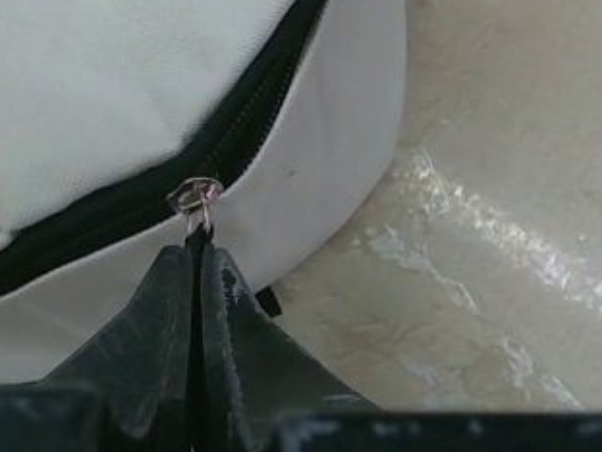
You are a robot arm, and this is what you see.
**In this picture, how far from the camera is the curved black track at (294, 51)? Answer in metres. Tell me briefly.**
Somewhere near 0.156m.

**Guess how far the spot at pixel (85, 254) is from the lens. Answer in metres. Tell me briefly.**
About 0.162m.

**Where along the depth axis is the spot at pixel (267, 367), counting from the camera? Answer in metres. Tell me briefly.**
Looks like 0.087m.

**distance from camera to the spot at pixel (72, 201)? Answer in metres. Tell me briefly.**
Roughly 0.155m from the viewpoint.

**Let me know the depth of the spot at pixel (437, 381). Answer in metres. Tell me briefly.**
0.284m from the camera.

